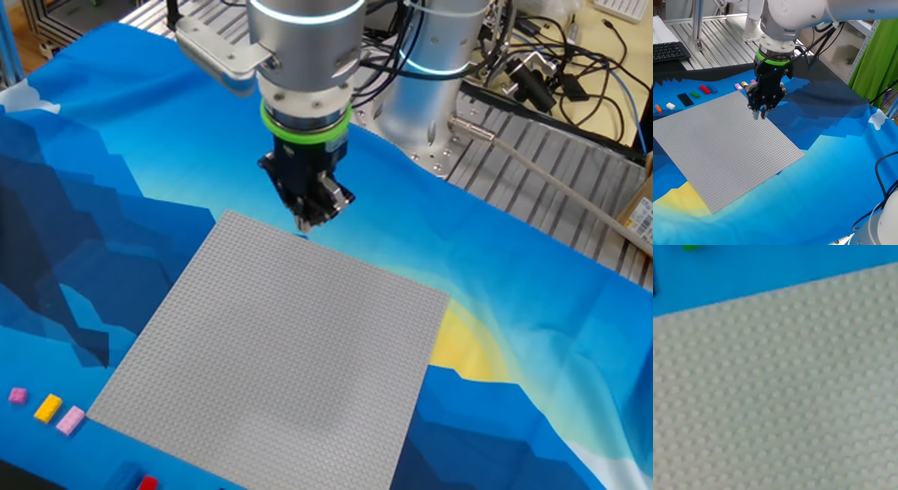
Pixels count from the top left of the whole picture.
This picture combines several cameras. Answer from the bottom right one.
Input: What distance is the grey baseplate seen at (734,389) from the camera at? Answer in a sentence.
Output: From the lens, the grey baseplate seen at (734,389) is about 410mm away.
Input: Report the depth value at the spot at (841,487). Answer in a sentence.
Output: The spot at (841,487) has a depth from the camera of 410mm.
Input: In the actual world, the spot at (844,489) is how far from the grey baseplate seen at (734,389)? Answer in a sentence.
Output: A straight line from the spot at (844,489) to the grey baseplate seen at (734,389) would be 86mm long.
Input: Along the viewing direction, how far away is the spot at (844,489)? Answer in a sentence.
Output: Measured from the camera, the spot at (844,489) is 410mm away.
Input: For the log: distance between the spot at (839,267) and the spot at (866,423)? Answer in a sentence.
Output: Taking depth into account, the spot at (839,267) and the spot at (866,423) are 93mm apart.
Input: Please report the distance between the lens and the spot at (754,354). Answer in a sentence.
Output: From where the picture was taken, the spot at (754,354) is about 409mm away.
Input: From the camera, how far is the spot at (839,267)? Answer in a sentence.
Output: The distance between the lens and the spot at (839,267) is 406mm.
